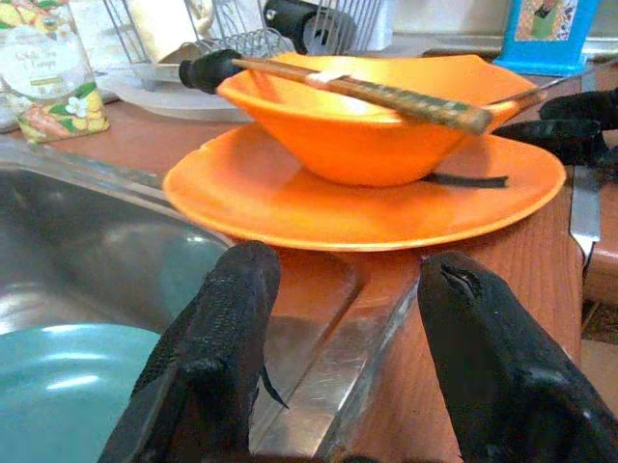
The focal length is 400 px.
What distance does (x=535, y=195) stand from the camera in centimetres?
20.4

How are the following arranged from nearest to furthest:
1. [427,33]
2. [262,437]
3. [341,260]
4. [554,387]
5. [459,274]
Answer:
[554,387] < [459,274] < [262,437] < [341,260] < [427,33]

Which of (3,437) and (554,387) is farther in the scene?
(3,437)

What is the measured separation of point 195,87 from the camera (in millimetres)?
395

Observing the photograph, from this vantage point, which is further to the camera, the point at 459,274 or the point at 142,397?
the point at 459,274

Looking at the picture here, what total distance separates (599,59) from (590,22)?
0.108 metres

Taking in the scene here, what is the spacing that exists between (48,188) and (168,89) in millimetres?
188

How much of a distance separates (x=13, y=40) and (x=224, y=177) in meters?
0.249

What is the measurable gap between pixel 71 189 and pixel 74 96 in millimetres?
125

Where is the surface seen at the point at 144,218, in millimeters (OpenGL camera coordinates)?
(-111, 9, -257)

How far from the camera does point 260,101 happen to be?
0.621 ft

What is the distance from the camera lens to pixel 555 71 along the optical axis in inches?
20.49

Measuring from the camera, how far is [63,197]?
0.301 m

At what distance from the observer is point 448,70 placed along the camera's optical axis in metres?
0.271

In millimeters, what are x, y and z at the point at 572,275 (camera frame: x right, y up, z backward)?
(123, -20, -184)

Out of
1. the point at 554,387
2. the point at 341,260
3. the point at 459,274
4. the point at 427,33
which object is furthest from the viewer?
the point at 427,33

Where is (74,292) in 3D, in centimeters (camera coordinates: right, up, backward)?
(-21.7, -5.5, -35.5)

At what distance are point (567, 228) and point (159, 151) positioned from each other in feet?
1.004

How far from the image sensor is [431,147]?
0.188m

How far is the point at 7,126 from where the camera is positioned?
0.395 metres

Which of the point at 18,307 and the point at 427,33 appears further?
the point at 427,33

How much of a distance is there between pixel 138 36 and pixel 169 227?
13.88 inches

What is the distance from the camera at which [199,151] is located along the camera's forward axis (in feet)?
0.814
